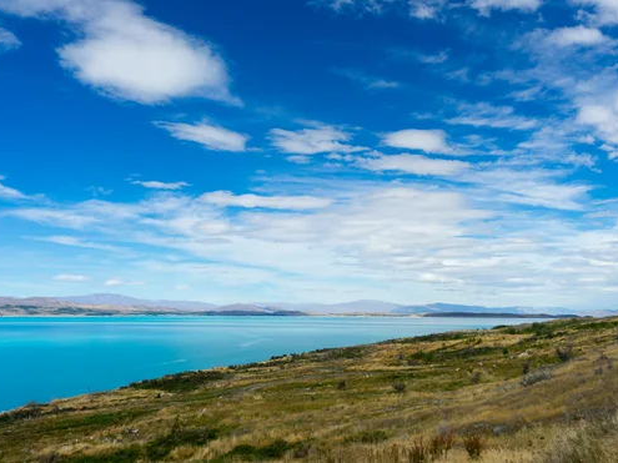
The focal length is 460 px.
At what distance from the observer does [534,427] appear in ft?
43.7

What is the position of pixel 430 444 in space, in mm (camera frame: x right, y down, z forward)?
(3212, 5668, 12227)

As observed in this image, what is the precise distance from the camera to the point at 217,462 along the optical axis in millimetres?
16796

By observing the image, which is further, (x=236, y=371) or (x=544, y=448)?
(x=236, y=371)

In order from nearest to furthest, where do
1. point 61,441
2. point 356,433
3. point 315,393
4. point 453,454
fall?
point 453,454
point 356,433
point 61,441
point 315,393

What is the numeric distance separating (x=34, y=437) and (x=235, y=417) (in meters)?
11.2

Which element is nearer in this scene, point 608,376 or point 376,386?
point 608,376

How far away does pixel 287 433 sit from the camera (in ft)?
66.1

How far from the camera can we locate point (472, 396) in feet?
78.5

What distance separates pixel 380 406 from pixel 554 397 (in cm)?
1045

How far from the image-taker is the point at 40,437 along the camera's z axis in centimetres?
2621

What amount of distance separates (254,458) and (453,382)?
67.0ft

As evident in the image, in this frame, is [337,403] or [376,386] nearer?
[337,403]

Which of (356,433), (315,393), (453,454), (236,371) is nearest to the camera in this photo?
(453,454)

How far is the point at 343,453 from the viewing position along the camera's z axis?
13.2 meters

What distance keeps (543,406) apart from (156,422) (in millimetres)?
20793

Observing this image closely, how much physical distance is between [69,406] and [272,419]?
81.5 ft

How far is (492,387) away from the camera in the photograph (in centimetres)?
2639

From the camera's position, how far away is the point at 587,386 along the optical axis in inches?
684

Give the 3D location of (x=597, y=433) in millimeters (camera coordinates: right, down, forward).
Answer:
(6078, 4272, 9653)

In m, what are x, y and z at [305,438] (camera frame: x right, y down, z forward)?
(-0.14, 8.29, 18.53)

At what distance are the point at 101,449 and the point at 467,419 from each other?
15633 millimetres

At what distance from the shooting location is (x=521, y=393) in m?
19.6
